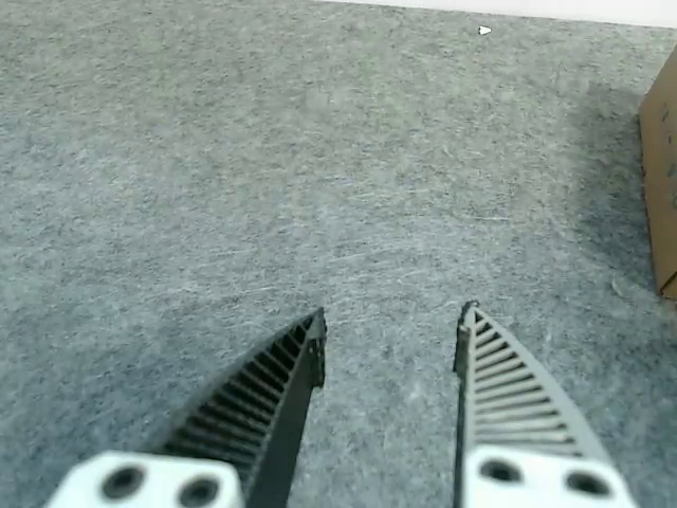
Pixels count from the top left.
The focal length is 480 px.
### Which lies at the greater depth: the grey desk at (264, 159) or the spot at (575, 274)?
grey desk at (264, 159)

### What's the distance from my viewpoint to the spot at (643, 363) in mm? Leave out the unit.
204

### need distance the grey desk at (264, 159) to the spot at (611, 258)
Use mm. Leave out the unit.
191

